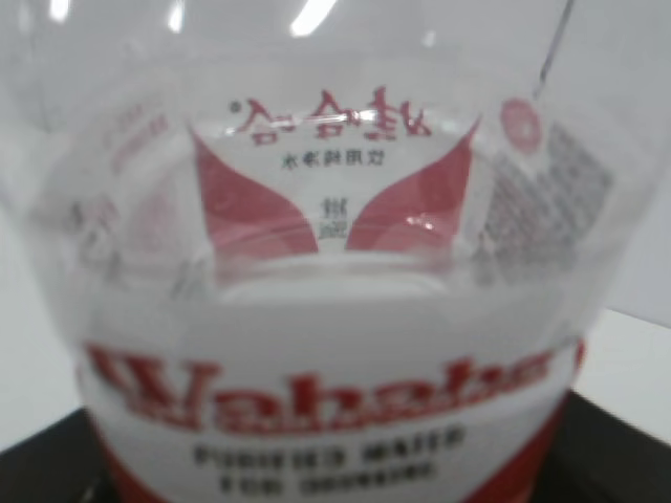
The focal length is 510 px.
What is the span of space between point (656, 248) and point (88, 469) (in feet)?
1.226

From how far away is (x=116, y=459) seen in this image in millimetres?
65

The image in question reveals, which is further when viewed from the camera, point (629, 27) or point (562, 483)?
point (629, 27)

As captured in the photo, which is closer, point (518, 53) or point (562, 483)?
point (562, 483)

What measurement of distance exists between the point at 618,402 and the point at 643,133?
160 mm

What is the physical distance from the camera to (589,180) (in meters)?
0.321

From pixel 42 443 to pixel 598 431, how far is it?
75mm

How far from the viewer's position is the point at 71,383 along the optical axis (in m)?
0.256

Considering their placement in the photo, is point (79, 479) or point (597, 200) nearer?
point (79, 479)

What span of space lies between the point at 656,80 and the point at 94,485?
0.340m

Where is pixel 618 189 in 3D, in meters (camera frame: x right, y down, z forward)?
(0.172, -0.027, 0.319)

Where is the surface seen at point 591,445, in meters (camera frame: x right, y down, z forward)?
(0.033, 0.027, 0.067)

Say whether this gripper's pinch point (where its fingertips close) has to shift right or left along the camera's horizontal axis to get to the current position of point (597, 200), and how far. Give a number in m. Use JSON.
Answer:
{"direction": "right", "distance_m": 0.160}

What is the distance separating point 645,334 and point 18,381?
14.88 inches

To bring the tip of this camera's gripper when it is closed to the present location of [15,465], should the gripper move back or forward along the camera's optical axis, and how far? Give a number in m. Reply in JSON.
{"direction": "back", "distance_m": 0.058}

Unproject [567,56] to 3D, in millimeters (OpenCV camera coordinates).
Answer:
(136, -104, 306)

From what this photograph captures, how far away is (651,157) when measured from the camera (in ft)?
1.046

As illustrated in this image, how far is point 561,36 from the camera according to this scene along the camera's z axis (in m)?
0.302

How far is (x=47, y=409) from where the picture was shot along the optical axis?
0.243m

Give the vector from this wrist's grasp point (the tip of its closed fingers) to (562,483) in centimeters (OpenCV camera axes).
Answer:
(2.7, 0.3, -6.1)

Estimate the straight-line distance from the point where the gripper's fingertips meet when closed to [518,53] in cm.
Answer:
25.8

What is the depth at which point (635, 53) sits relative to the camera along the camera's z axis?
0.295 meters

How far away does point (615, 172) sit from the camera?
319 mm

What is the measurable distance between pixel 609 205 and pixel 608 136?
0.042 m

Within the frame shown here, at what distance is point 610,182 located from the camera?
0.319 meters
